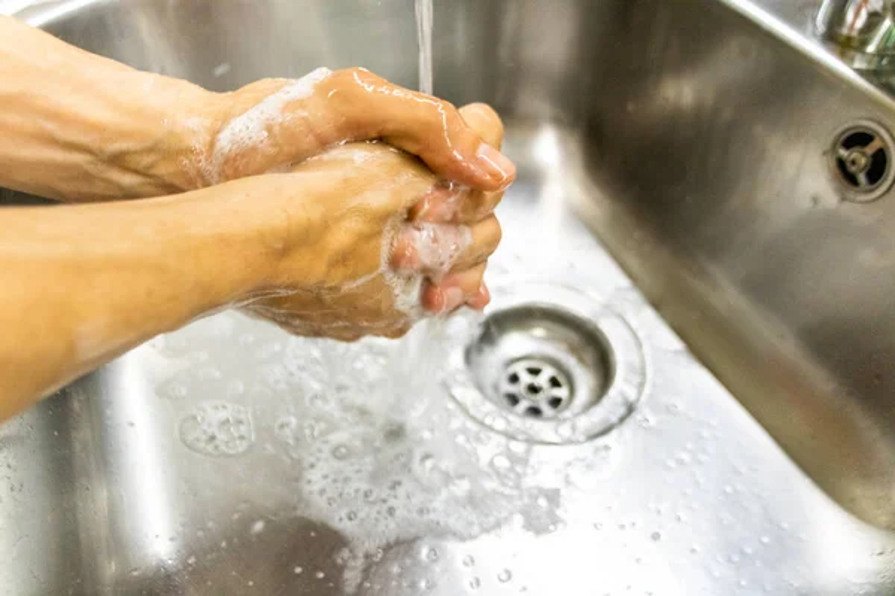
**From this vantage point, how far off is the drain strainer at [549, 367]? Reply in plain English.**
The drain strainer at [549, 367] appears at a camera distance of 46.5cm.

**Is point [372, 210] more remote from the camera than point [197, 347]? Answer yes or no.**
No.

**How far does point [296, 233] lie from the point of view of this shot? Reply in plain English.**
The depth of point [296, 233] is 31.9cm.

